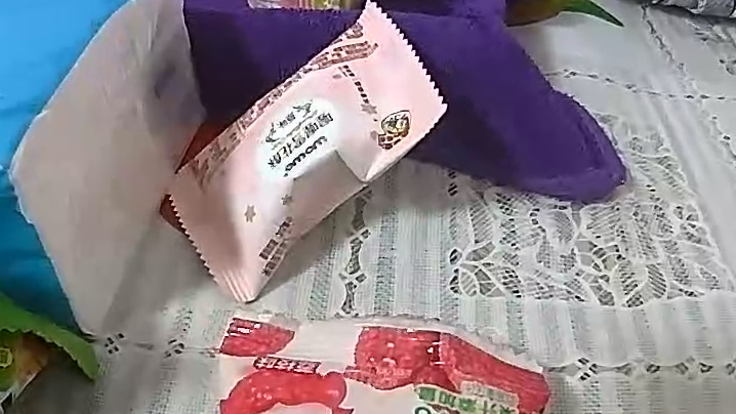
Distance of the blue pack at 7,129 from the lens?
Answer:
11 centimeters.
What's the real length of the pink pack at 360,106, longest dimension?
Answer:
7 centimeters.
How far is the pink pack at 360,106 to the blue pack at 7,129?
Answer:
8 centimeters.
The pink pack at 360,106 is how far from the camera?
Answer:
15 centimeters.
